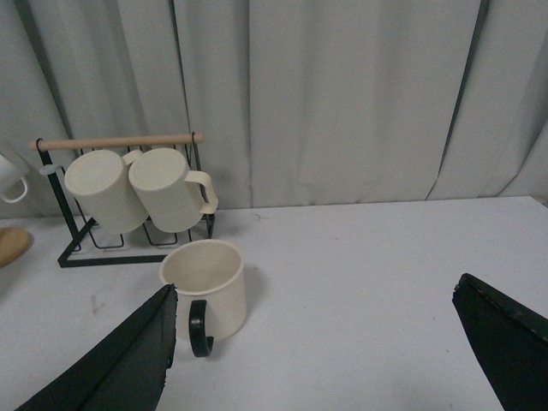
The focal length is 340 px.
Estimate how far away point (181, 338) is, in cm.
39.6
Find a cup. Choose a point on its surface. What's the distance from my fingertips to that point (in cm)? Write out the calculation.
Where the fingertips would meet: pixel (301, 286), depth ≈ 10.0 cm
Cup: pixel (204, 269), depth ≈ 43.9 cm
Forward = object depth - fingertip depth = 43.9 - 10.0 = 33.9 cm
Right of the fingertips ≈ -9.8 cm
Down from the fingertips ≈ 5.4 cm
Straight-line distance = √(forward² + right² + down²) = √(33.9² + (-9.8)² + 5.4²) = 35.7 cm
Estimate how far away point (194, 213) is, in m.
0.482
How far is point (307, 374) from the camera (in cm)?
35.6
